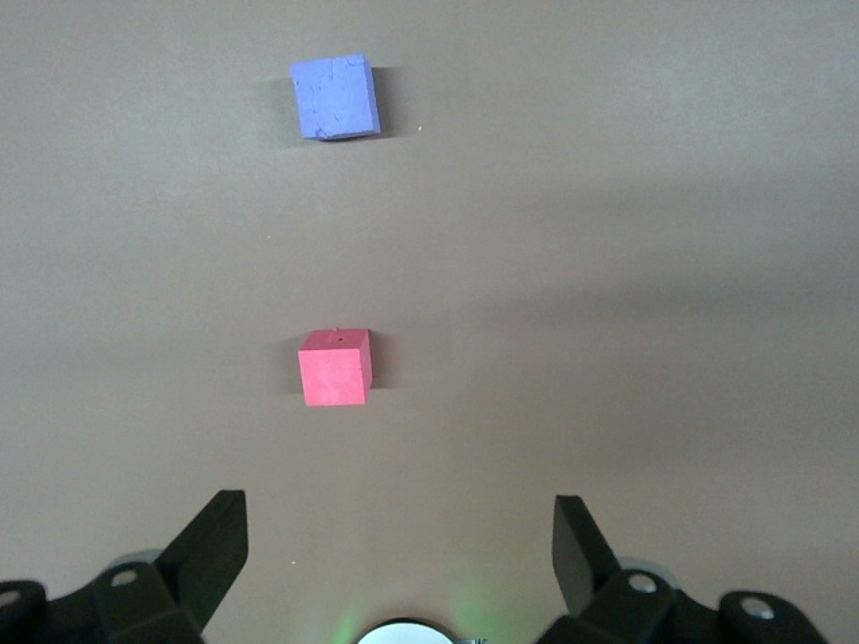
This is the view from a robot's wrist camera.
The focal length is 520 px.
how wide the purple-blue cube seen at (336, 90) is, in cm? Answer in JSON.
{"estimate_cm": 6.3}
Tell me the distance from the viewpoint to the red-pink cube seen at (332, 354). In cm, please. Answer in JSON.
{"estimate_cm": 50.1}
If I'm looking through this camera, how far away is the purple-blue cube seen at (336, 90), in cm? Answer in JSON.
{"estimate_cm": 42.8}
